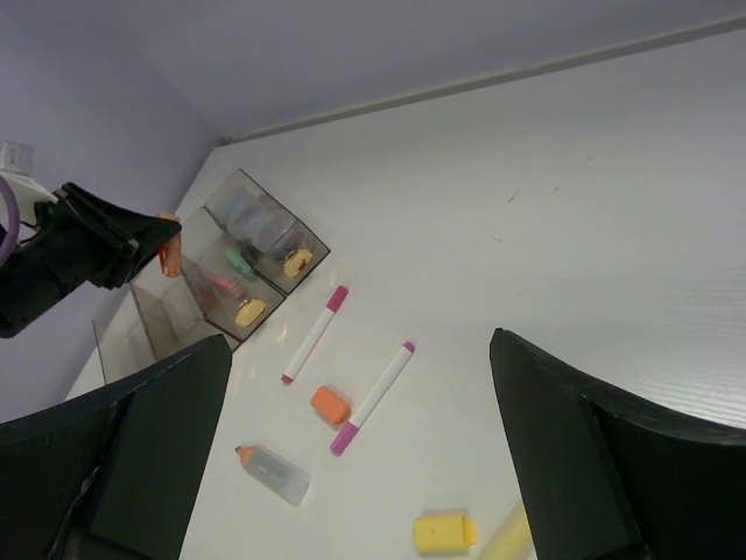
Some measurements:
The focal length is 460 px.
[INFO] the yellow highlighter at (511, 543) L-R distance from jaws: 0.10 metres to the right
[INFO] the yellow highlighter at (511, 543) camera depth: 0.31 metres
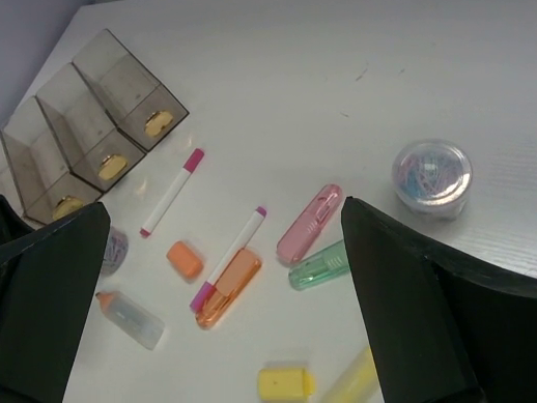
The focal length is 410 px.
[INFO] the orange eraser-like block at (181, 257) L-R distance from jaws: 0.05 metres to the left
[INFO] the yellow stub at (279, 384) camera depth: 0.32 metres
